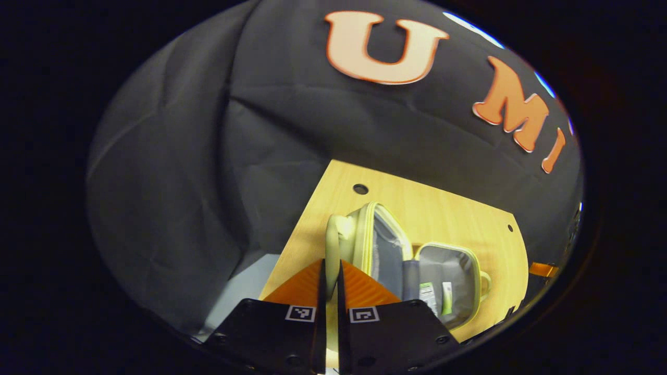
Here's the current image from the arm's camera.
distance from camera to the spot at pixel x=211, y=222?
The camera is 0.579 m from the spot at pixel x=211, y=222.
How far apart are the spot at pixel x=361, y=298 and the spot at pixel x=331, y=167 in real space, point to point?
Approximately 0.572 m.
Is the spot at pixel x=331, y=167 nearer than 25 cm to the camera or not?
No
